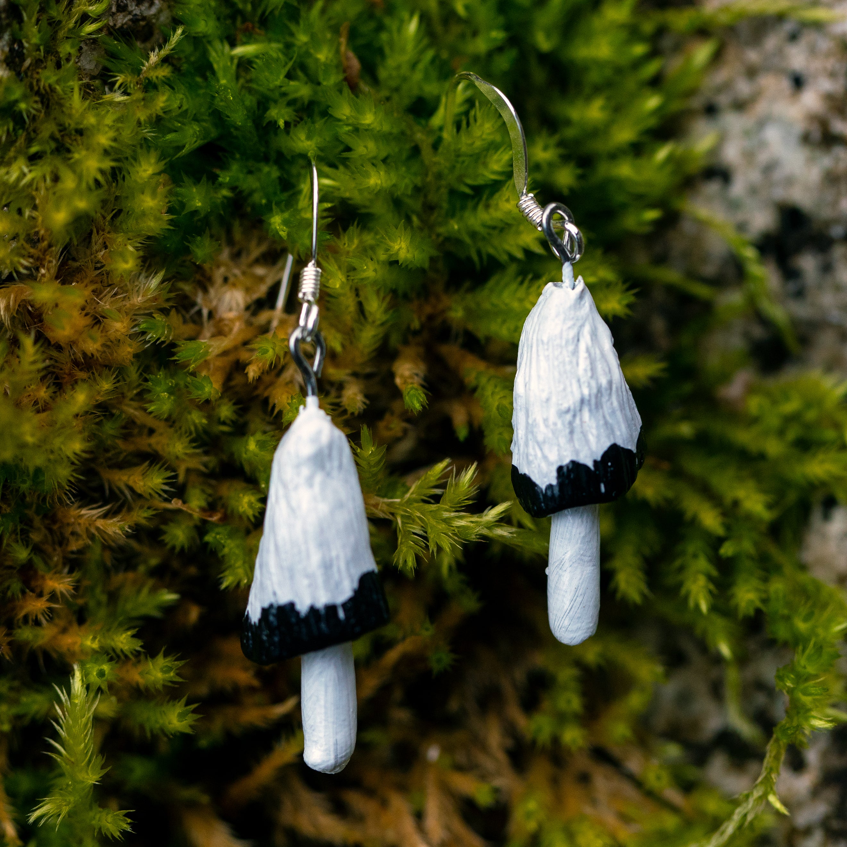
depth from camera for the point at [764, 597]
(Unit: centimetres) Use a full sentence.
Measured from the camera, the point at [764, 597] is 12.7 centimetres away.
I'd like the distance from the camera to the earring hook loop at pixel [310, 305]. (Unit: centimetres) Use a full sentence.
Looking through the camera, the earring hook loop at pixel [310, 305] is about 10.0 centimetres away.
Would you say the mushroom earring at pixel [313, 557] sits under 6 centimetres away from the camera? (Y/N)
N
